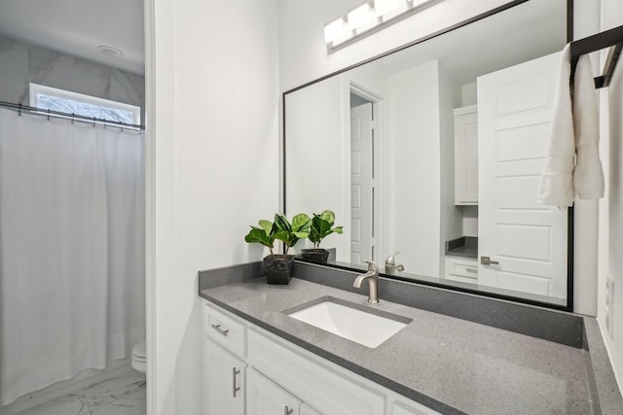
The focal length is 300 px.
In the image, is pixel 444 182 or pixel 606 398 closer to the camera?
pixel 606 398

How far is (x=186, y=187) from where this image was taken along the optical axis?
1444 millimetres

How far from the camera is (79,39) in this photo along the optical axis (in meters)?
2.18

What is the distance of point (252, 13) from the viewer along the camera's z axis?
5.65 ft

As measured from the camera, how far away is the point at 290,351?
98cm

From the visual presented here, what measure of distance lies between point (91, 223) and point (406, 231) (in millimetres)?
2168

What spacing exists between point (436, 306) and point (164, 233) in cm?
121

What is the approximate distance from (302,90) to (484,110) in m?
0.99

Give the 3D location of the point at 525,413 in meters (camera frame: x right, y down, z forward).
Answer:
(0.42, 0.41, 0.59)

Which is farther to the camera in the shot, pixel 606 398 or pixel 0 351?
pixel 0 351

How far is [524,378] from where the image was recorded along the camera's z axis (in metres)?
0.71

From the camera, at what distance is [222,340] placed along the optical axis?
1.30 meters

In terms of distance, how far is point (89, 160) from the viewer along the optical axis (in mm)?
2154

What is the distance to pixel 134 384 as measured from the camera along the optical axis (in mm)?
2180

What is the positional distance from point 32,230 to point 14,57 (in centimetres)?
128

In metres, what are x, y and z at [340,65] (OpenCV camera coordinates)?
(0.15, -0.74, 1.55)

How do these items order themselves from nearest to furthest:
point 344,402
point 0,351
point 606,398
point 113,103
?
1. point 606,398
2. point 344,402
3. point 0,351
4. point 113,103

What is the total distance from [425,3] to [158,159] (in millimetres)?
1325

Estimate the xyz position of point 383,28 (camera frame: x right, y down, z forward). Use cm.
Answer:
(33, -82, 137)

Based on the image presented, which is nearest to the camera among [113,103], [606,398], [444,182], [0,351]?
[606,398]

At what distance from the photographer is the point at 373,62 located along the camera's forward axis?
140 cm

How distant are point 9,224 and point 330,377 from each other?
2199mm

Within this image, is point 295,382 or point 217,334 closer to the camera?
point 295,382
